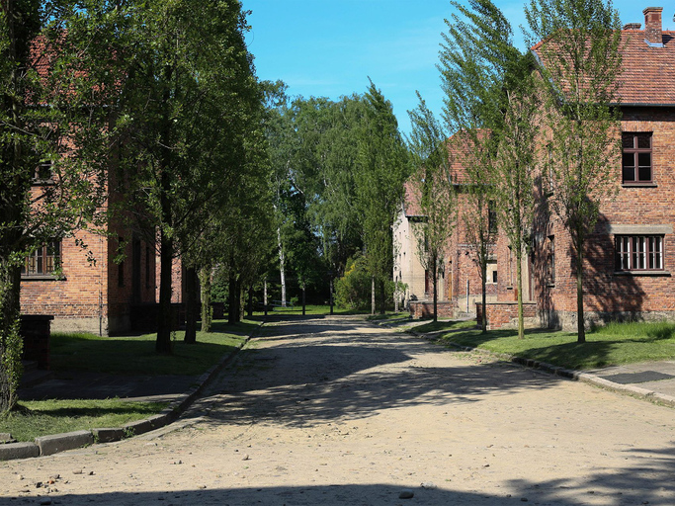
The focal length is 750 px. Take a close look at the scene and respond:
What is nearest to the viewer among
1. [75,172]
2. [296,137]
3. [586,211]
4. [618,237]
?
[75,172]

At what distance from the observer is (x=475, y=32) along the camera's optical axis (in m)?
24.4

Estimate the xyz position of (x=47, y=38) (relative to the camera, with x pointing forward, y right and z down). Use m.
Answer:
(10.01, -3.85, -2.86)

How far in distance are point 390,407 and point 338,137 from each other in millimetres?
57895

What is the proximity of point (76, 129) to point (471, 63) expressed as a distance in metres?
16.9

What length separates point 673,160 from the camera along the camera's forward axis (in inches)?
1006

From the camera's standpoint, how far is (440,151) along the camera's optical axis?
32.8 meters

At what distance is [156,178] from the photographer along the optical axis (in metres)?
18.1

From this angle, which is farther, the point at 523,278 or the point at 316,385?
the point at 523,278

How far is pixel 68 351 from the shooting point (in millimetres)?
18415

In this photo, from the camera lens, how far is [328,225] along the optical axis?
69.9m

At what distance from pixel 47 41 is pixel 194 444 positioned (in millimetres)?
5766

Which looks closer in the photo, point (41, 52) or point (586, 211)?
point (41, 52)

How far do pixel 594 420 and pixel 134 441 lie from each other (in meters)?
5.87

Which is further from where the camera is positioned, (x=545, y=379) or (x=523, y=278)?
(x=523, y=278)

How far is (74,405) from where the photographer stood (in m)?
10.7

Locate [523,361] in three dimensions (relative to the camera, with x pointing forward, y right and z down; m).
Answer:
(18.37, 4.58, 2.67)

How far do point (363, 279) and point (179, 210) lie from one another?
41421 mm

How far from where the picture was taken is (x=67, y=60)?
31.0ft

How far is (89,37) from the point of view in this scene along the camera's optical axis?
9.80 meters

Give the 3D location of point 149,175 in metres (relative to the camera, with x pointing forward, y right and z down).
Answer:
(18.20, -4.55, -1.88)

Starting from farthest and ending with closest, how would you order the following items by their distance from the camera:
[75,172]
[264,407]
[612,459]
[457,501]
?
[264,407], [75,172], [612,459], [457,501]

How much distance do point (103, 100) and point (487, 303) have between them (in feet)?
69.6
